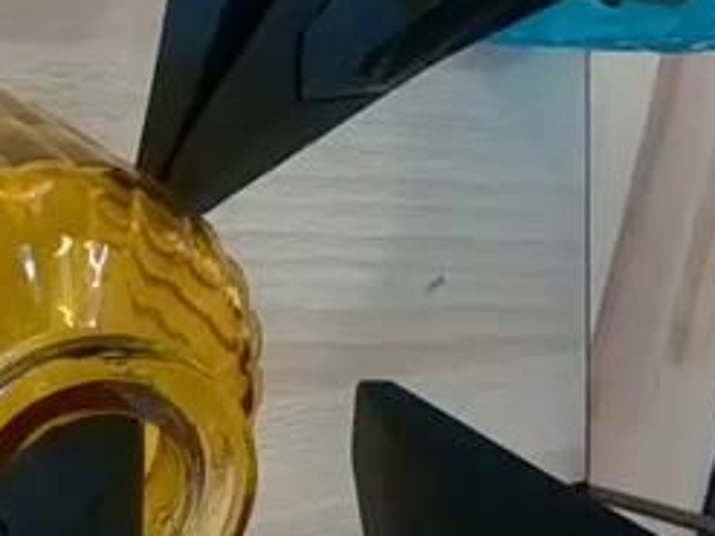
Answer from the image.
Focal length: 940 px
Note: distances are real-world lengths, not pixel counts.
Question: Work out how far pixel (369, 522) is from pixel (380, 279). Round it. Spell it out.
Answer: sixteen centimetres

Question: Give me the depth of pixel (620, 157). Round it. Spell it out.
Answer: thirty-nine centimetres

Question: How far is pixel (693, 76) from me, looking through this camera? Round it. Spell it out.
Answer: forty-two centimetres

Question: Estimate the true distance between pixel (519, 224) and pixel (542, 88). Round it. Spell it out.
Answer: four centimetres

